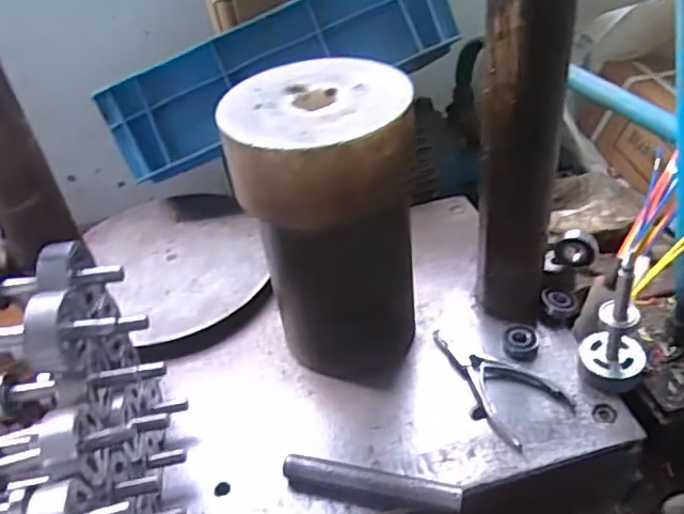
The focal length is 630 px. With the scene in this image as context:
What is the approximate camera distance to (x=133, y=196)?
1151 mm

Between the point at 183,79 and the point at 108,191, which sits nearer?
the point at 183,79

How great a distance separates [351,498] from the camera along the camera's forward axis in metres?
0.498

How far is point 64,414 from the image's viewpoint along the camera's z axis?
0.390 m

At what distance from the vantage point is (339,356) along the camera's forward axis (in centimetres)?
58.0

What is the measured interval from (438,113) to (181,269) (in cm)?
48.4

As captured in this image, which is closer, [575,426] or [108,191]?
[575,426]

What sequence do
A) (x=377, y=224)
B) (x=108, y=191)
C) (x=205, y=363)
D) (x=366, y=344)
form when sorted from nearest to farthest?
1. (x=377, y=224)
2. (x=366, y=344)
3. (x=205, y=363)
4. (x=108, y=191)

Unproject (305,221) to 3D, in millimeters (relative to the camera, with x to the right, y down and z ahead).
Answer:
(-27, -26, 469)

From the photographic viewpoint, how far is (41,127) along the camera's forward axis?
3.400ft

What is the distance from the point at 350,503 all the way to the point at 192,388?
19.6 centimetres

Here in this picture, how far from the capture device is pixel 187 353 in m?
0.634

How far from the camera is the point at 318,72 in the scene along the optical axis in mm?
509

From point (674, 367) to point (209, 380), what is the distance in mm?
484

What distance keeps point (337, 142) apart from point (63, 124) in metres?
0.795

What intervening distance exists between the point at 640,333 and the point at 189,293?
0.504m

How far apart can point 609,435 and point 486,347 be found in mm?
133

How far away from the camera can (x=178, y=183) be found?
1134mm

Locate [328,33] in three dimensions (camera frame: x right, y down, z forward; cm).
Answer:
(-1.6, -26.4, 74.8)

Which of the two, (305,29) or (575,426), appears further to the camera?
(305,29)

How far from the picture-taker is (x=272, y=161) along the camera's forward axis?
0.433 m

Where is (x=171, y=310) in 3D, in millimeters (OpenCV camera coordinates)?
(-180, 56, 662)

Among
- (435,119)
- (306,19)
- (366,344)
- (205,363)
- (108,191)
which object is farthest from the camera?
(108,191)
